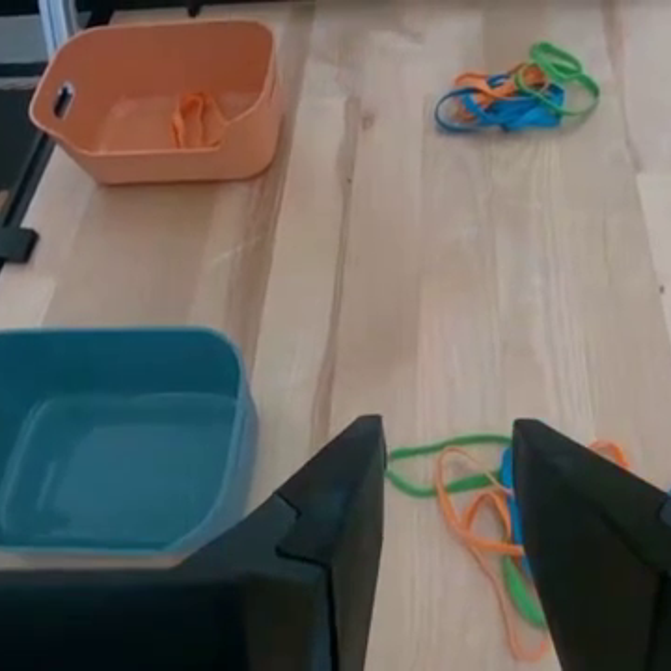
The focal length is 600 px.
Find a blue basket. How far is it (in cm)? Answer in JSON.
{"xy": [99, 465], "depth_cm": 32.3}
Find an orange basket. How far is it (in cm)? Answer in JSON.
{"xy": [157, 103], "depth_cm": 45.6}
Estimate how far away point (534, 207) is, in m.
0.39
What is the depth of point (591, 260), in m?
0.36
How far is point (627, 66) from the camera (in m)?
0.45
